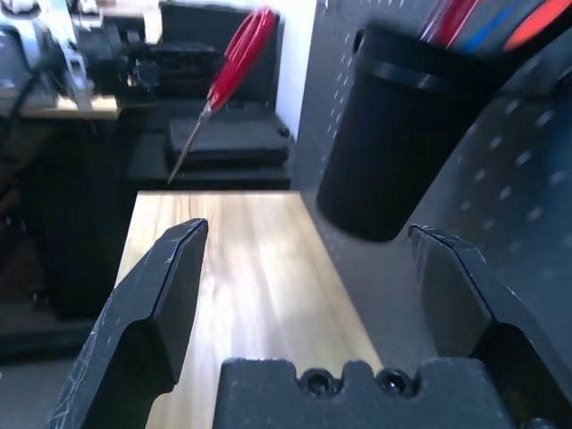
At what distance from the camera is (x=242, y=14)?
1.332 meters

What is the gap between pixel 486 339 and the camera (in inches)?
3.12

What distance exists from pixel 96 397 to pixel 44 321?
119.1 cm

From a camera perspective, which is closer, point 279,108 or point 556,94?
point 556,94

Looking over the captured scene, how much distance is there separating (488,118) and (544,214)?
2.96 inches

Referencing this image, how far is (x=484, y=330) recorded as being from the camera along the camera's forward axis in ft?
0.257

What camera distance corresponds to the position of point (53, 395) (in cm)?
87.2

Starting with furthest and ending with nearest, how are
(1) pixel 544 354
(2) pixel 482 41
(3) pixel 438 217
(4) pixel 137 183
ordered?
(4) pixel 137 183
(3) pixel 438 217
(2) pixel 482 41
(1) pixel 544 354

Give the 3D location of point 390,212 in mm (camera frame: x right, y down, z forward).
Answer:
(64, 0, 208)

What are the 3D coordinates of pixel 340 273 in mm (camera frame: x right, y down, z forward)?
(81, 84, 484)

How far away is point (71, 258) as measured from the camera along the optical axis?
90.3 cm

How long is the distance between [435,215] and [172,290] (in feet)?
0.829

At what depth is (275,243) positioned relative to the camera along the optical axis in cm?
53.8

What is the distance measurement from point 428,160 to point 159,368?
16.4cm

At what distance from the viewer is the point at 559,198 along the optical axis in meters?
0.190

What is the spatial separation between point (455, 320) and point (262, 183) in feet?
2.871

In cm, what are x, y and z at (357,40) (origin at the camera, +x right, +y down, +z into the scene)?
(4.3, -9.7, 19.9)

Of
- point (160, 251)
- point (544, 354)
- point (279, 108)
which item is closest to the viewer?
point (544, 354)

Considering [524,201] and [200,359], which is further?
[200,359]

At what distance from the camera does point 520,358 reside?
2.86 inches

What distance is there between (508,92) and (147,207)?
0.505m

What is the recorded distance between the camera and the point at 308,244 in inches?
21.56

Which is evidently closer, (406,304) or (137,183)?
(406,304)
